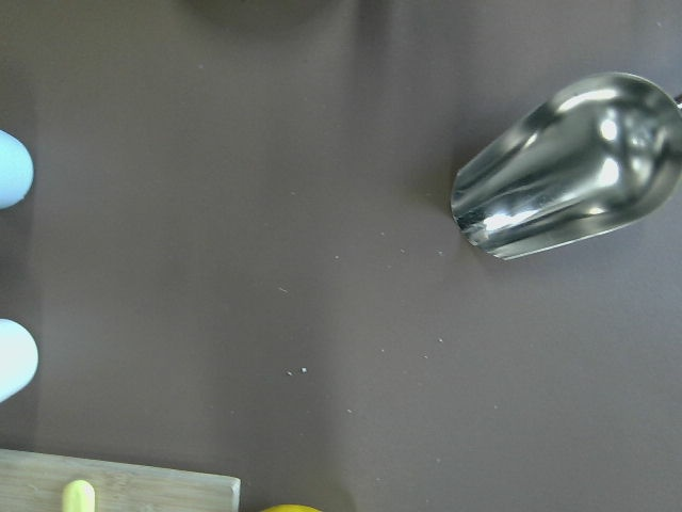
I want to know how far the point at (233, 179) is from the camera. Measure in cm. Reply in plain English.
The camera is separated from the point at (233, 179) by 36.7 cm.
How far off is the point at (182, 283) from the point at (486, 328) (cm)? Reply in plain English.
Straight-line distance, the point at (486, 328) to the point at (182, 283): 22.7 cm.
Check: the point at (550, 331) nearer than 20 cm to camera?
no
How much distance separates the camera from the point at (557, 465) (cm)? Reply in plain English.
Measured from the camera, the point at (557, 465) is 35.9 cm away.
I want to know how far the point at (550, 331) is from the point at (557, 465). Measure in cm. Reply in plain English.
The vector from the point at (550, 331) to the point at (557, 465) has a length of 9.8 cm.
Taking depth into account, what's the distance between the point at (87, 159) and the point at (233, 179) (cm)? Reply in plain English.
The actual distance between the point at (87, 159) and the point at (233, 179) is close to 11.3 cm.
